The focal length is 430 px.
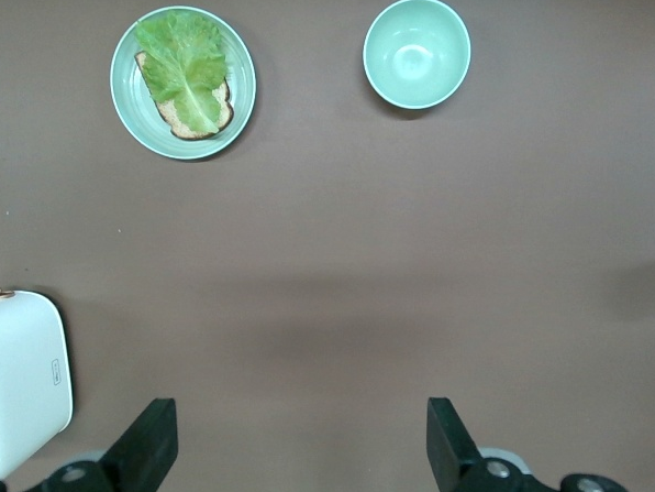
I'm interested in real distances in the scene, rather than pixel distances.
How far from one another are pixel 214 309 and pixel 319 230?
0.659 ft

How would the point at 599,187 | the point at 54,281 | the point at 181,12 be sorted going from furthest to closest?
the point at 54,281 > the point at 599,187 > the point at 181,12

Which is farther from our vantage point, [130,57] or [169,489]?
[169,489]

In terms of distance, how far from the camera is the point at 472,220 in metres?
0.617

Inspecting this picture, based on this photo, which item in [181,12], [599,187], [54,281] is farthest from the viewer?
[54,281]

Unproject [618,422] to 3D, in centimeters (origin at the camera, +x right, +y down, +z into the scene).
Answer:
(45.5, 27.5, 65.8)

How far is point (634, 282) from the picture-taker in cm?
62.3

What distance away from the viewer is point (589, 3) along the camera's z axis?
0.568 metres

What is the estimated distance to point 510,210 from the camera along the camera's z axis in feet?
2.011

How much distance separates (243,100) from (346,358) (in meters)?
0.407

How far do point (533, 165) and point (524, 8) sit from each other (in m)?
0.212

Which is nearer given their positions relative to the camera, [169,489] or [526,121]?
[526,121]

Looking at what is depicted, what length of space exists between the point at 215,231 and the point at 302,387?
27.6 cm

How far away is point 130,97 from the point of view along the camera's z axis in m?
0.591

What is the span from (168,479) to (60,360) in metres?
0.260

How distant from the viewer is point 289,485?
69.2cm

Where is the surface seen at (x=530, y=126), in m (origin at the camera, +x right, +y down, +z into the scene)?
(0.285, -0.169, 0.594)

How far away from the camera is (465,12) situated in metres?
0.574

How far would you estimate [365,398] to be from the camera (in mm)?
664

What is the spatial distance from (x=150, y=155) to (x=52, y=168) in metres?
0.149

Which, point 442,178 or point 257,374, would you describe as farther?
point 257,374

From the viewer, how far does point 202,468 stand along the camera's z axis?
69.2 cm

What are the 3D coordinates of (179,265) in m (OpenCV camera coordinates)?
(-0.222, 0.030, 0.641)
